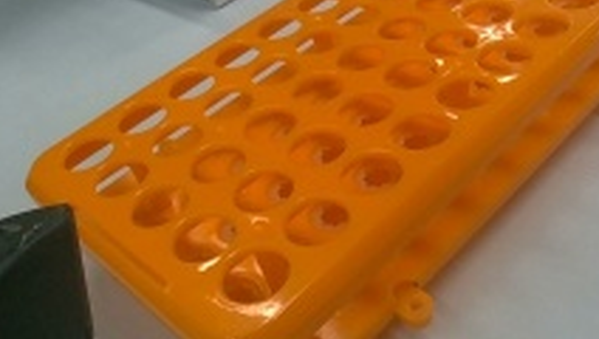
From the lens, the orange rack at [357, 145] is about 18.7 cm away.
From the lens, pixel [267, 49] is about 24.2 cm away.
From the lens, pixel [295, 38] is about 24.3 cm away.
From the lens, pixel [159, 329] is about 21.5 cm away.
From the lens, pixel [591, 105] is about 22.7 cm away.
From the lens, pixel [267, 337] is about 14.6 cm away.
